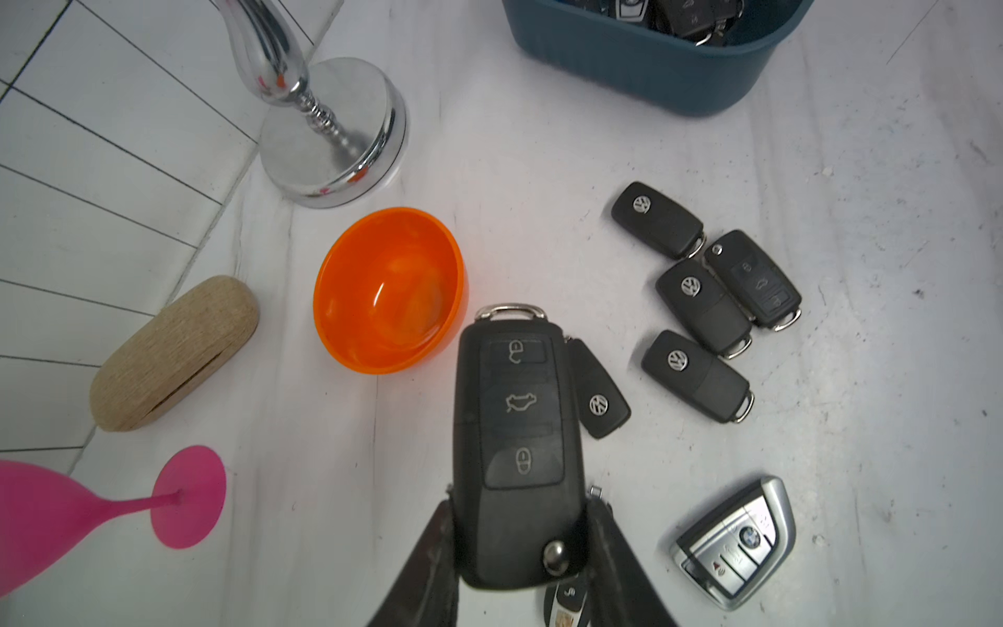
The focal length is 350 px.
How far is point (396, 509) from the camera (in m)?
0.254
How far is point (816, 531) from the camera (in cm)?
20.6
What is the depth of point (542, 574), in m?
0.078
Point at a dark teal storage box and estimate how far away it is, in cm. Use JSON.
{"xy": [687, 77], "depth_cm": 25.0}
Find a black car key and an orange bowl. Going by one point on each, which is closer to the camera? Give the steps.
Black car key: at (695, 375), depth: about 22.3 cm
Orange bowl: at (388, 290), depth: about 28.1 cm
Comparison: 22.3 < 28.1
Closer: black car key
